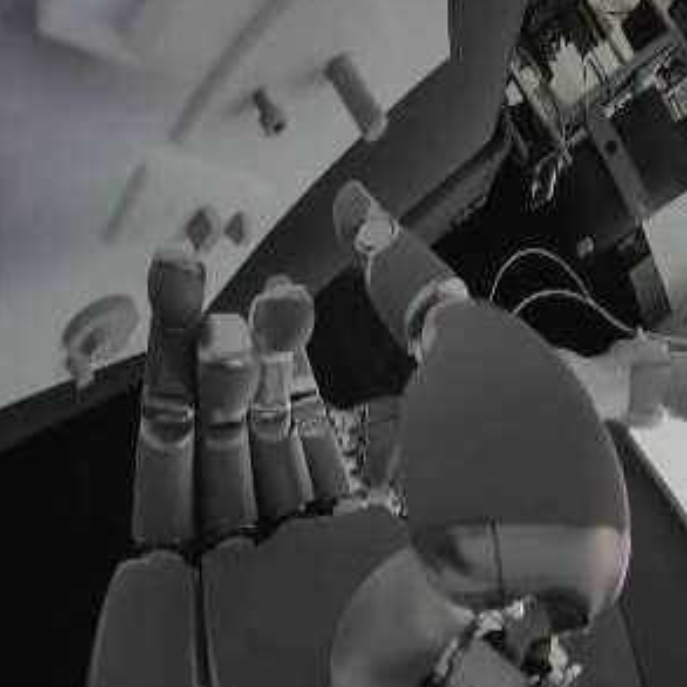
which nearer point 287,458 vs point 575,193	point 287,458
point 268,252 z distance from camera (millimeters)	357
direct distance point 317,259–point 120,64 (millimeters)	466
